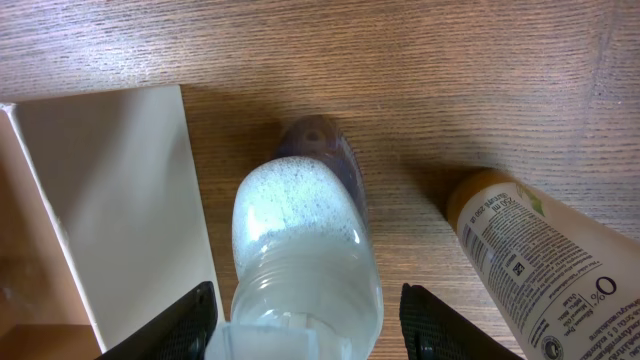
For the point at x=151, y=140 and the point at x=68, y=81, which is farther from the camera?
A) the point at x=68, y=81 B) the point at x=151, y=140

A

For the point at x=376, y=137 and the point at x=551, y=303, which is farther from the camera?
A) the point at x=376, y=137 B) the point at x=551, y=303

A

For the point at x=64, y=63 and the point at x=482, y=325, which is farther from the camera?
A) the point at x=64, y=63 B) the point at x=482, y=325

B

